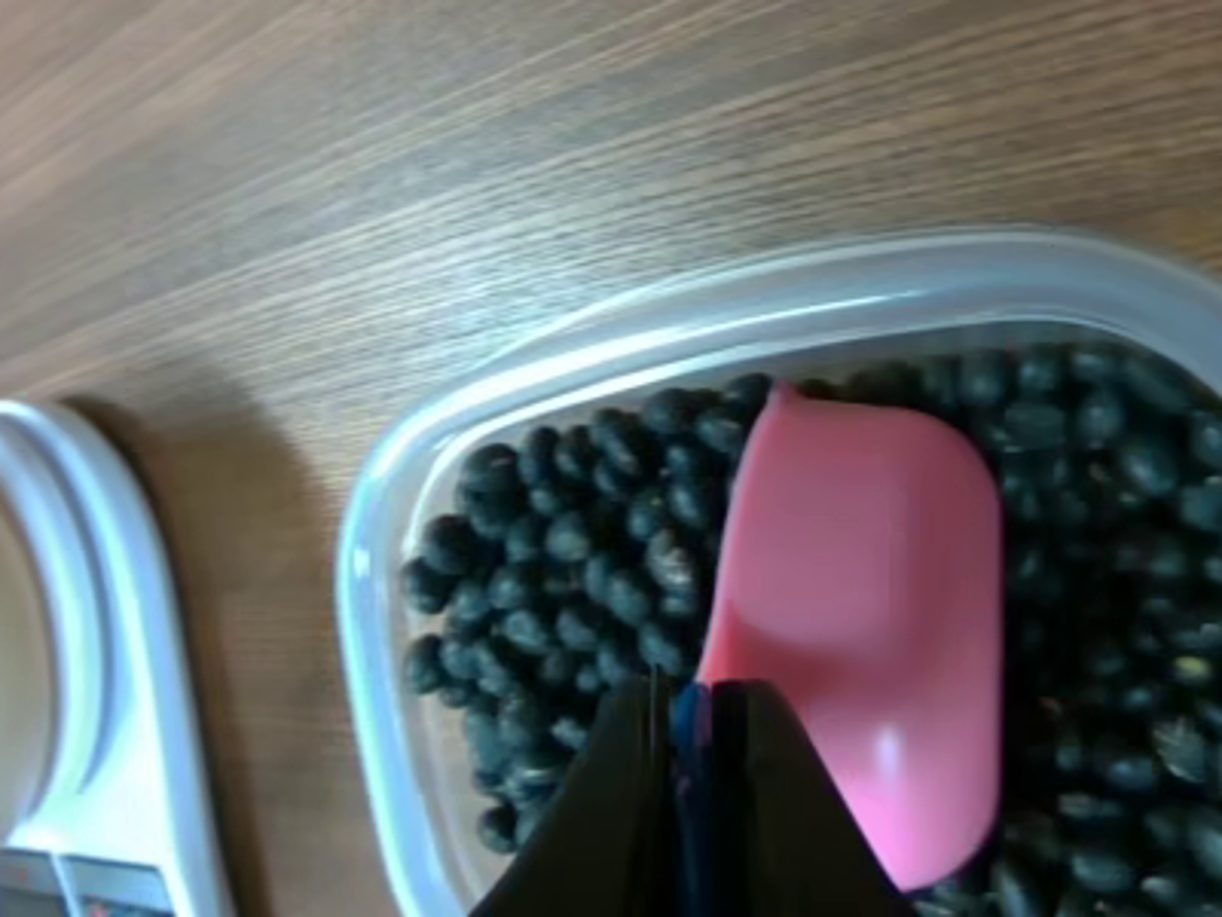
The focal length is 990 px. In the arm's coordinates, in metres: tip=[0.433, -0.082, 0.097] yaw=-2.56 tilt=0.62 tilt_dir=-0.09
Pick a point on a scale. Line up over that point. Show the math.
Scale: at (111, 845)
Spot straight below the gripper: (981, 519)
Gap right in the image ≈ -0.279 m
Gap up in the image ≈ -0.139 m
Image right, in the arm's axes = (cos(yaw), sin(yaw)) = (cos(-2.56), sin(-2.56)) = (-0.836, -0.549)
Image up, in the arm's axes = (-sin(yaw), cos(yaw)) = (0.549, -0.836)
Move = gap right × image right + gap up × image up = -0.279 × (-0.836, -0.549) + (-0.139) × (0.549, -0.836) = (0.157, 0.269) m
Goal = tip + move = (0.433, -0.082) + (0.157, 0.269) = (0.590, 0.187) m
Distance to move = √(0.157² + 0.269²) = 0.311 m
Lined up before the move (within 0.02 m)? 0.311 ≥ 0.02, so no
